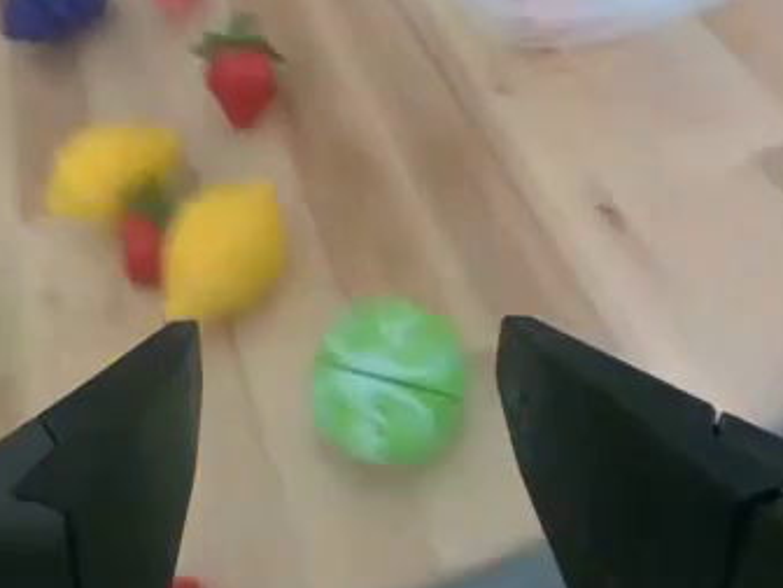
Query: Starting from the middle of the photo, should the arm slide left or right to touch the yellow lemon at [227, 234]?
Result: Left.
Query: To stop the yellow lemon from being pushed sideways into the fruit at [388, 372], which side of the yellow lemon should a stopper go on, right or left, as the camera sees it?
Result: Right.
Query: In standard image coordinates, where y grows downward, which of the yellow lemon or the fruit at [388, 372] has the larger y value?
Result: The fruit.
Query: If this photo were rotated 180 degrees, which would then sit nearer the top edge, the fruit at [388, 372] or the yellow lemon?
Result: The fruit.
